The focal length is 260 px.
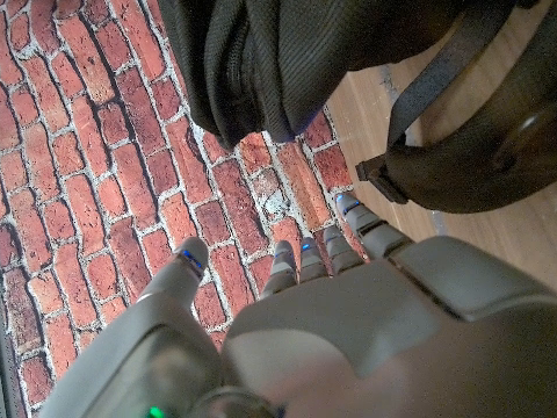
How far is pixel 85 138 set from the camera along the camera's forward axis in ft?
1.959

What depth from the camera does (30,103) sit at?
0.619m

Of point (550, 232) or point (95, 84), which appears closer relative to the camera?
point (550, 232)

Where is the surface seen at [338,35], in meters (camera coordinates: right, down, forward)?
(0.018, -0.048, 0.080)

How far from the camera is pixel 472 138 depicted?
9.7 cm

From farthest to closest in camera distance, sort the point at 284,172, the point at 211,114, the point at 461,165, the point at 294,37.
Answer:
1. the point at 284,172
2. the point at 211,114
3. the point at 461,165
4. the point at 294,37

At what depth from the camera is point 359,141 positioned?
1.312 ft

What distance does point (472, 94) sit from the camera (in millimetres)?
158

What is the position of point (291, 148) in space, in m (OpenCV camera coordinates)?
(0.028, -0.116, 0.542)

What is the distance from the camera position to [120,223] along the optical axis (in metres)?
0.571

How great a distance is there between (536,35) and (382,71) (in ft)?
0.693

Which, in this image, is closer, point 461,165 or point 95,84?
point 461,165

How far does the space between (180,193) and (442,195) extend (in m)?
0.516

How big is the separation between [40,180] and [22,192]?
0.158 feet

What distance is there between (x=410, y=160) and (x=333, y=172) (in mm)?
388

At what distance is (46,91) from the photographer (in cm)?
61.2

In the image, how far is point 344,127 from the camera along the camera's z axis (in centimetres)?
46.2
